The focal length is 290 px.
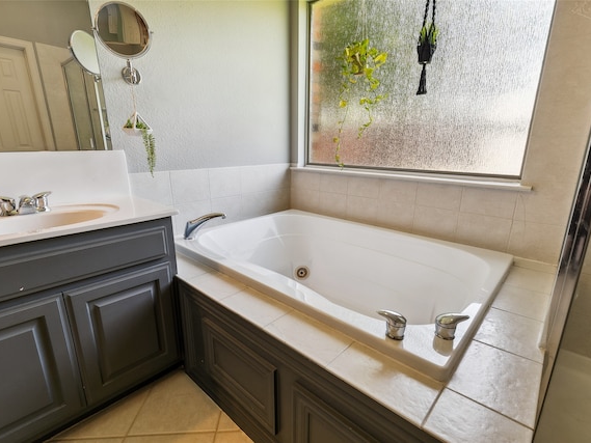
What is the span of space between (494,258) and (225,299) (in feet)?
4.16

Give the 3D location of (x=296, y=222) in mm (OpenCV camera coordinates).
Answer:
(10, 7, 2170)

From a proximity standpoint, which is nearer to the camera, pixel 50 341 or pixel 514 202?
pixel 50 341

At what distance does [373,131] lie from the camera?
197cm

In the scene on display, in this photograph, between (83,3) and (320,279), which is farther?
(320,279)

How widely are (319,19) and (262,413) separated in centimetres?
244

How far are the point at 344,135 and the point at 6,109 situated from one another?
1.79 meters

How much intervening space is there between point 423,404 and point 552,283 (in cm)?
102

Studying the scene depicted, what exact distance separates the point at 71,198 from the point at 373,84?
5.98 ft

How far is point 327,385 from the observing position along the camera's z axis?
0.80 m

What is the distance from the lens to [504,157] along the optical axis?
150 cm

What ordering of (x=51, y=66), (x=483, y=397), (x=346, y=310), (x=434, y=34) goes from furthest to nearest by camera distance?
(x=434, y=34), (x=51, y=66), (x=346, y=310), (x=483, y=397)

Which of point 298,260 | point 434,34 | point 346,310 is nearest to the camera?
point 346,310

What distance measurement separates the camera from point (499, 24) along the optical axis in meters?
1.44

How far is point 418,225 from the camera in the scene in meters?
1.75

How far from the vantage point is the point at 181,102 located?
5.54 feet

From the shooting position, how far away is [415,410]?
67 centimetres

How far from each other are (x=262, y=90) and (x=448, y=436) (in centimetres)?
209

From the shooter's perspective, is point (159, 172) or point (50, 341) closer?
point (50, 341)

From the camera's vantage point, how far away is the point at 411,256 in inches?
64.9

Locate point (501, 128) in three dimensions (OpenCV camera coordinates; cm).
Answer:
(107, -48, 149)

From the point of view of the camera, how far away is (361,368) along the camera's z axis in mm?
792

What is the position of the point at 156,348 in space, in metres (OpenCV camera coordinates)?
(-0.63, 0.57, 1.34)
